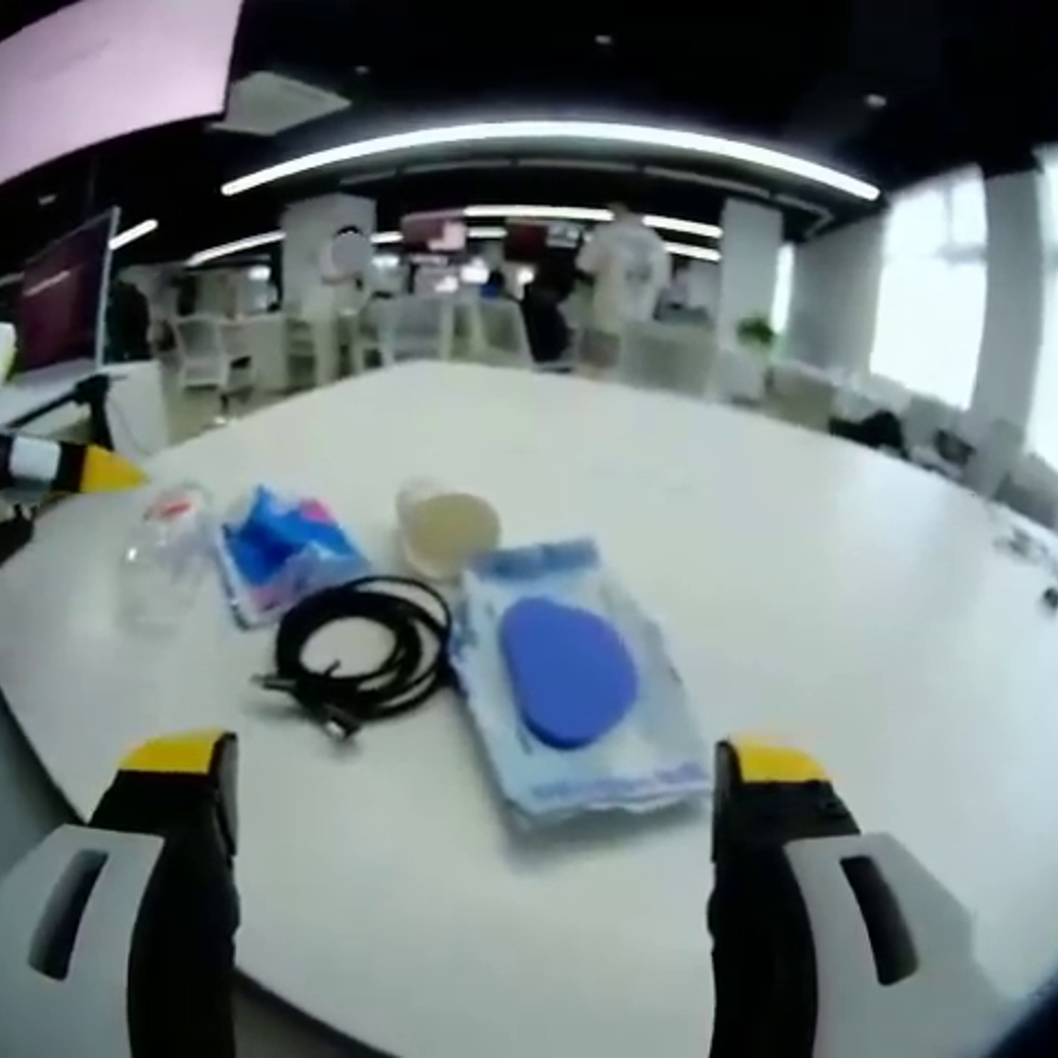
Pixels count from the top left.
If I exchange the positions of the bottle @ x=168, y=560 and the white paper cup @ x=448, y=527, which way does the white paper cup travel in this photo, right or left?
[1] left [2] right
1
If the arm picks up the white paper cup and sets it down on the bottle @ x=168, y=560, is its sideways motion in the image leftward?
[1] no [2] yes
2
